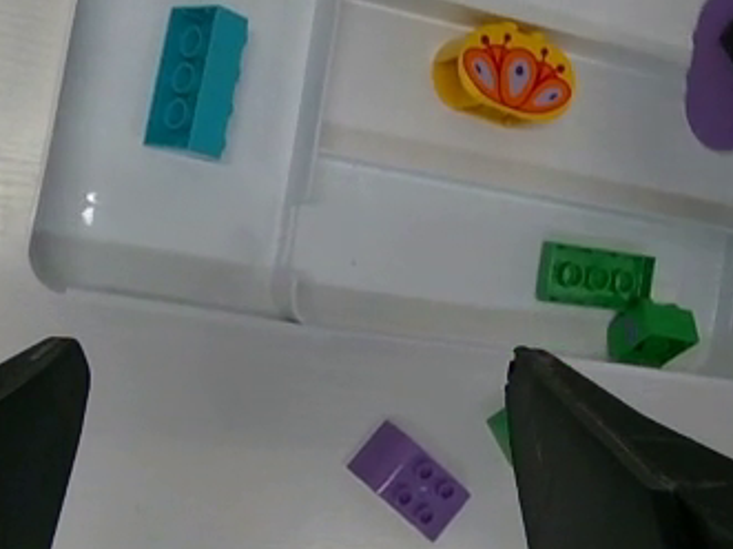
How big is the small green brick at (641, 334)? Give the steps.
Real span ≈ 4.4 cm
Edge pixels: (607, 334), (696, 334)
Span in pixels = 696 - 607 = 89 px
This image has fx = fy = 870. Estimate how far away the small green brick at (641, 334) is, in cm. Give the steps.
Distance = focal length × real span / span in pixels = 870 × 4.4 / 89 = 43.0 cm
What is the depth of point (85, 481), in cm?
39.9
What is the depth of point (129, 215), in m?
0.396
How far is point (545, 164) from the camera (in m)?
0.455
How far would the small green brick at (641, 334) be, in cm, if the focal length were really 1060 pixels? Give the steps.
Distance = focal length × real span / span in pixels = 1060 × 4.4 / 89 = 52.4 cm
